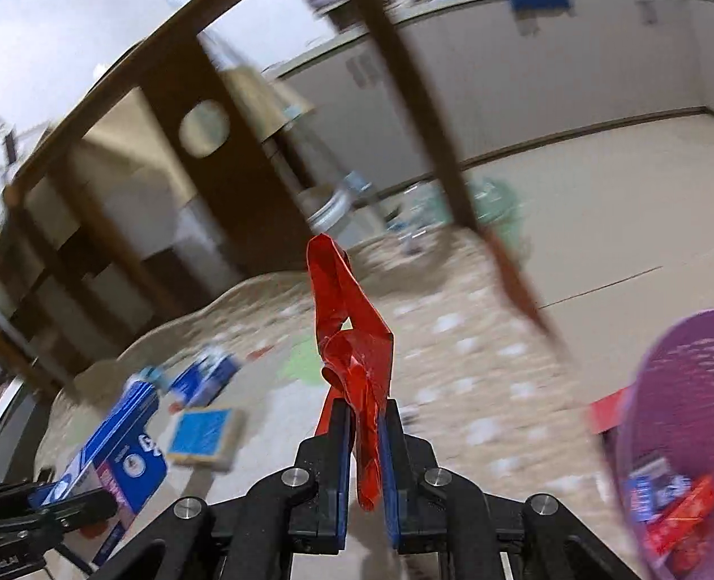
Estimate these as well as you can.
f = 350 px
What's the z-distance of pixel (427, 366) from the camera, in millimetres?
234mm
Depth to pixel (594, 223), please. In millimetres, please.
861mm
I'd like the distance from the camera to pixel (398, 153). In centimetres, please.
144.8cm
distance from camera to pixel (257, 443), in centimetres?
25.0cm
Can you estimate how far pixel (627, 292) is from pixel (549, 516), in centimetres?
83.8cm
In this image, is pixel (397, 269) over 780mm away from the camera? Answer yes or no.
no
